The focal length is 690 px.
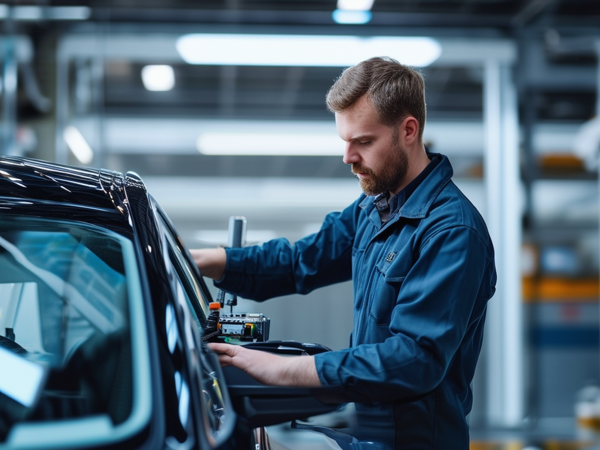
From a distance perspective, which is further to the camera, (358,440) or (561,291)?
(561,291)

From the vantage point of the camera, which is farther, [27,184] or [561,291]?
[561,291]

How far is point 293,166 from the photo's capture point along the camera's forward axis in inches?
229

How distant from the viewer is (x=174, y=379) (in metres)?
1.01

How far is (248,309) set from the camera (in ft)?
16.6

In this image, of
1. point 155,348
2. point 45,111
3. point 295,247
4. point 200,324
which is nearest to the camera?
point 155,348

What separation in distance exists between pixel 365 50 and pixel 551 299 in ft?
8.46

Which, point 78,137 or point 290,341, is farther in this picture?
point 78,137

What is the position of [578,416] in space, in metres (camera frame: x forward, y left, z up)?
(5.83, -2.31, -1.59)

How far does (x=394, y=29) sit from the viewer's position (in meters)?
5.83

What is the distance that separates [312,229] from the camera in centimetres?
565

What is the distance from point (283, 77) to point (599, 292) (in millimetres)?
3207

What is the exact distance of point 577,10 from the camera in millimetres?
5697

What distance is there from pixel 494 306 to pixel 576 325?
69 centimetres

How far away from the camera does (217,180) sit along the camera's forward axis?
5.78m

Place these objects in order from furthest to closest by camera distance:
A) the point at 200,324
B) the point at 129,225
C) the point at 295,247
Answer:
the point at 295,247
the point at 200,324
the point at 129,225

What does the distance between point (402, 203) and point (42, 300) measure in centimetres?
83

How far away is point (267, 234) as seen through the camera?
18.4 feet

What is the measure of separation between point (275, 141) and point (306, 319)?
62.0 inches

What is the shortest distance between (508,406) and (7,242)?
5235mm

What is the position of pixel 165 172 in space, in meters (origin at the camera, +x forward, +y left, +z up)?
(5.77, 1.13, 0.44)

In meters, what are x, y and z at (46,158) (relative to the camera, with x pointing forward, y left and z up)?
(5.82, 2.15, 0.56)

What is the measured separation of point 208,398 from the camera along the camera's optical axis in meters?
1.05
